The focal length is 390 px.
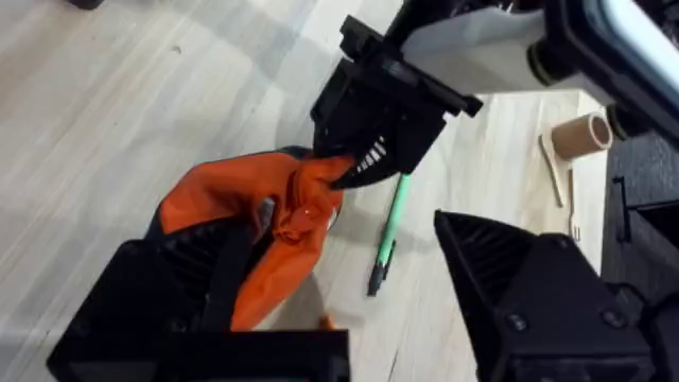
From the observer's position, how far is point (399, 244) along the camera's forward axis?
1.347 ft

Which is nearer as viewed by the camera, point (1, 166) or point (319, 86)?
point (1, 166)

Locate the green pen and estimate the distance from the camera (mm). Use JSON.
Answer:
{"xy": [387, 229], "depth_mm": 402}

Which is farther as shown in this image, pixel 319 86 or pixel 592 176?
pixel 592 176

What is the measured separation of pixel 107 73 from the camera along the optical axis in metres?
0.31

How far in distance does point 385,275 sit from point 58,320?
0.867 ft

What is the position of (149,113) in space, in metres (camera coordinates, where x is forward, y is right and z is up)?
(0.322, -0.162, 0.060)

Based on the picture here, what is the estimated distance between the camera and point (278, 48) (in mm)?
396

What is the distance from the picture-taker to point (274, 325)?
0.33 meters

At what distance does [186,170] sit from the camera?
0.33 m

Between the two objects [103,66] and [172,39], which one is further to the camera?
[172,39]

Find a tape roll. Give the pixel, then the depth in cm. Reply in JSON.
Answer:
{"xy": [584, 134], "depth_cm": 55.7}

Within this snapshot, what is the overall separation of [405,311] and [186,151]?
0.26 metres

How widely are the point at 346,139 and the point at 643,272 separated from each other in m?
2.72

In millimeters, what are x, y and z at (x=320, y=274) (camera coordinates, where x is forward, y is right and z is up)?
(361, -22, -83)

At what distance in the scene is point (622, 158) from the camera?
2.48 m

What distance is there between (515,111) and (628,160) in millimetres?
2524

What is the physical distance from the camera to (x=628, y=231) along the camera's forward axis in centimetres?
228.7

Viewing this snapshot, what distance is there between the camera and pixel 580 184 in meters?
0.60
